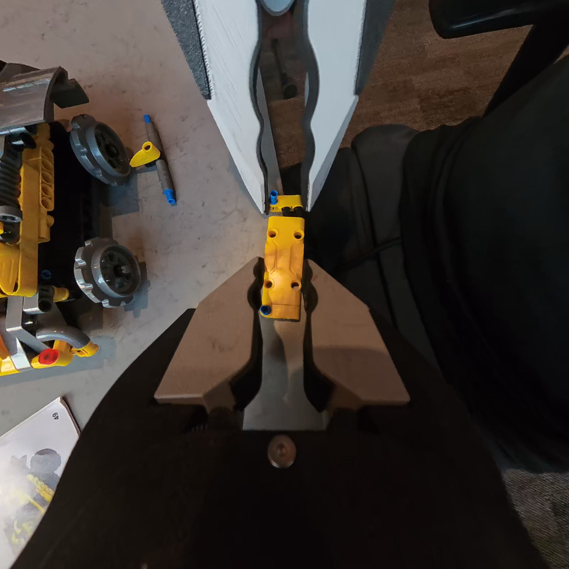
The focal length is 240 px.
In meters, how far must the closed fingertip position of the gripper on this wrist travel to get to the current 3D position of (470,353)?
0.174

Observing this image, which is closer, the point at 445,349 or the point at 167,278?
the point at 167,278

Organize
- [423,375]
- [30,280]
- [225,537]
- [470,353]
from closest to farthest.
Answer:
[225,537] < [423,375] < [30,280] < [470,353]

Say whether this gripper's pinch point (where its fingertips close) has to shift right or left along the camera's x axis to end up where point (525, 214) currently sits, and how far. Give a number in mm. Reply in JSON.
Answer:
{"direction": "right", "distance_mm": 154}

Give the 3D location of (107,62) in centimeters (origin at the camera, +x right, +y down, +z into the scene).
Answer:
(-14.2, -17.8, 19.2)

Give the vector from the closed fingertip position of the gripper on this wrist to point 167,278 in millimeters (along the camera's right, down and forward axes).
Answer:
(-76, 11, 4)

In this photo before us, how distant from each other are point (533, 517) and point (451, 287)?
0.992 meters

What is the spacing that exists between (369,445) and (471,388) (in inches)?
8.26

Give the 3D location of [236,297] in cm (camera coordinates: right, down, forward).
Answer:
(-2.0, 0.5, 10.1)

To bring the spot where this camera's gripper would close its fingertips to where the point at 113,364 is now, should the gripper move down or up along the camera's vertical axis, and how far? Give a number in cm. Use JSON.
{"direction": "down", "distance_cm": 6.4}

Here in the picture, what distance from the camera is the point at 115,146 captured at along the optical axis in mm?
157

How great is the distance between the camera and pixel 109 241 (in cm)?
13.7

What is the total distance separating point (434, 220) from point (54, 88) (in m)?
0.266

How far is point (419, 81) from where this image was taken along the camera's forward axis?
0.964 metres

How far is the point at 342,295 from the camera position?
102 millimetres

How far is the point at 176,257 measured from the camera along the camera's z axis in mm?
159

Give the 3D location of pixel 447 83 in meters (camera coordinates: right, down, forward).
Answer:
(0.656, -0.808, 0.957)

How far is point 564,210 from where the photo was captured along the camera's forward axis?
0.138 meters

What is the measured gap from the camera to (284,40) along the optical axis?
3.320 ft

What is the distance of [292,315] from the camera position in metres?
0.140

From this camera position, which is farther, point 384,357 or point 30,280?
point 30,280

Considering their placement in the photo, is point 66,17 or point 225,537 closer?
point 225,537

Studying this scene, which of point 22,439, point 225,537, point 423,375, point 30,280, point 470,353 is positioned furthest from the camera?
point 470,353

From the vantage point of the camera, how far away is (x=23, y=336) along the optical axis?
0.119m

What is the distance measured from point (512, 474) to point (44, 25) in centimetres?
124.9

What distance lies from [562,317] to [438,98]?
119.5 centimetres

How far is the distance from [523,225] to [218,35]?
199 millimetres
